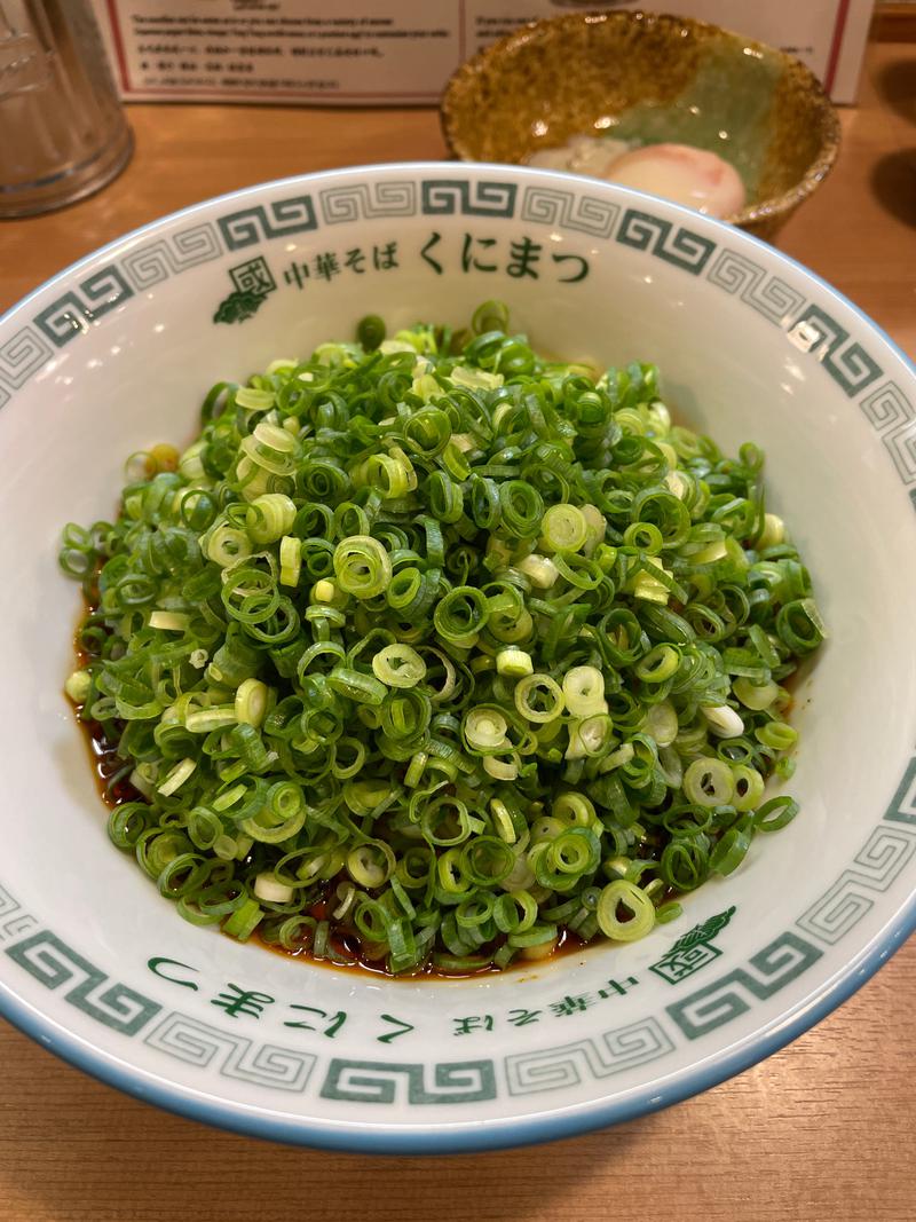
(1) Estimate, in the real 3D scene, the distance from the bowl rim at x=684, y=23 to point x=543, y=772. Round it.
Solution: ~24 centimetres
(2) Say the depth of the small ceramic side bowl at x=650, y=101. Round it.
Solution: 42 centimetres or so.
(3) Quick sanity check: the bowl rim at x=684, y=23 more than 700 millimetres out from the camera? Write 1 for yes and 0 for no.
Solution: 0
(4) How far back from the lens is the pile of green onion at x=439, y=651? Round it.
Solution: The depth is 27 centimetres.
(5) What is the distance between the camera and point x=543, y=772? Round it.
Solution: I'd estimate 28 centimetres.
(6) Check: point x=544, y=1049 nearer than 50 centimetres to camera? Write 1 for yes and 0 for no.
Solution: 1
